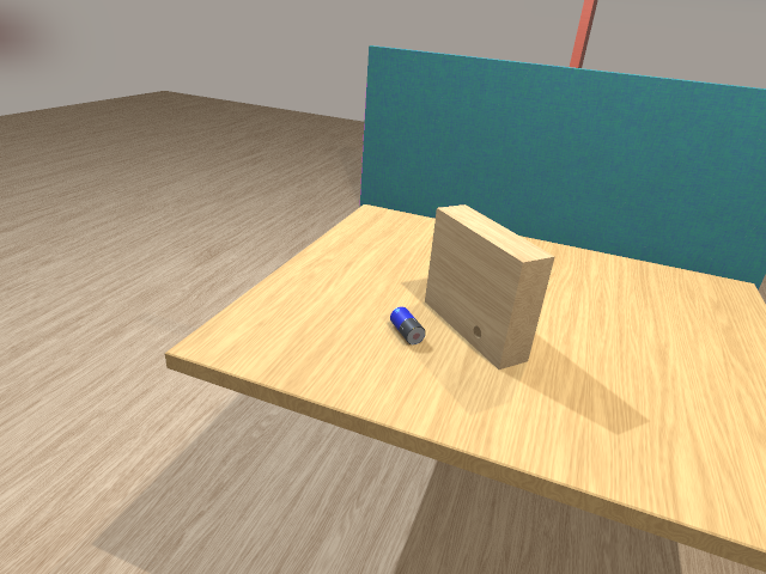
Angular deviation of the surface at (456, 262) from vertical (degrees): 0
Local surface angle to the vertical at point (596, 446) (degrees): 90
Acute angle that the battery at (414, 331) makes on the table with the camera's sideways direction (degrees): 66
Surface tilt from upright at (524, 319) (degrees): 0
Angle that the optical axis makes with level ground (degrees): 29
